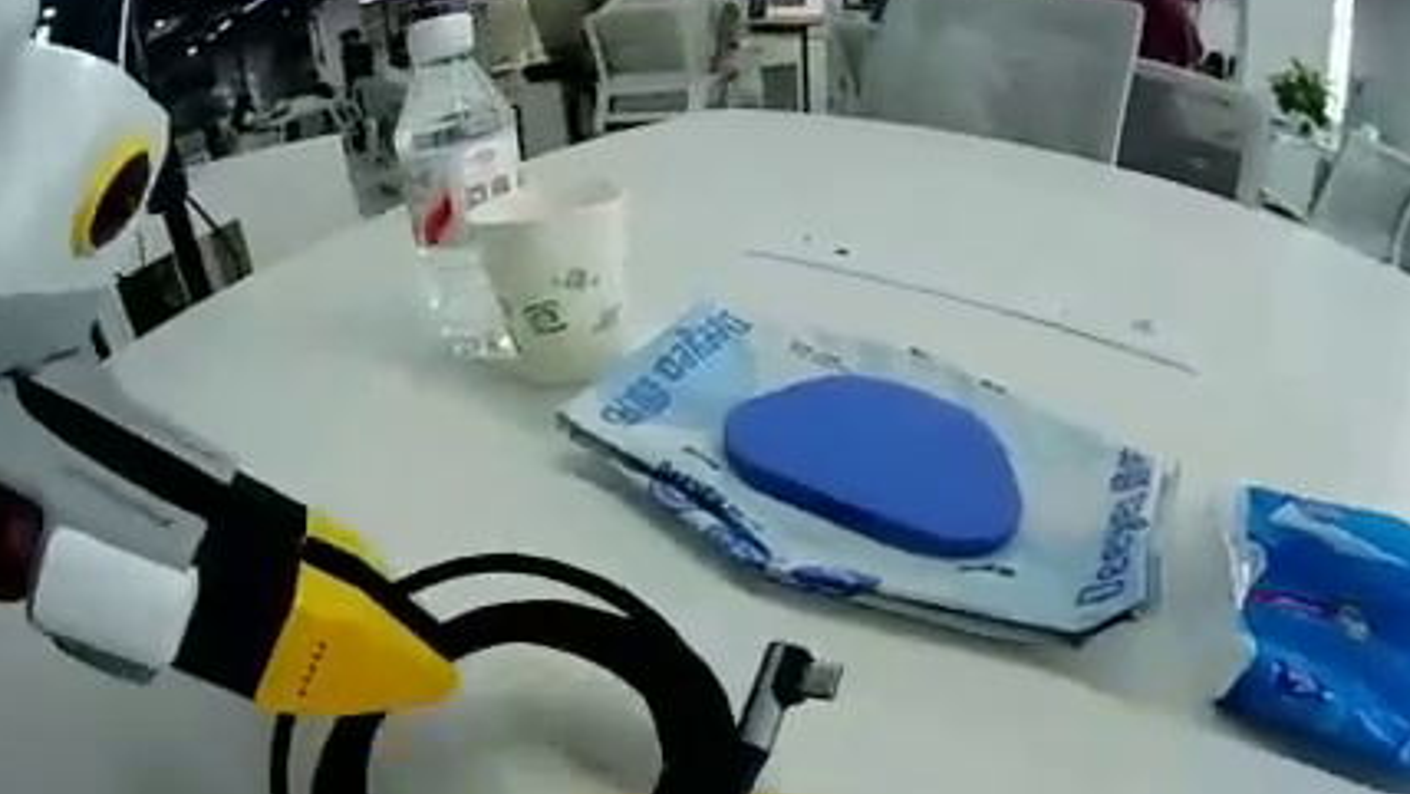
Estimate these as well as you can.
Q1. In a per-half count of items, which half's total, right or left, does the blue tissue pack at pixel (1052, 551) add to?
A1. Right.

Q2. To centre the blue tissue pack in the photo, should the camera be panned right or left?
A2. Right.

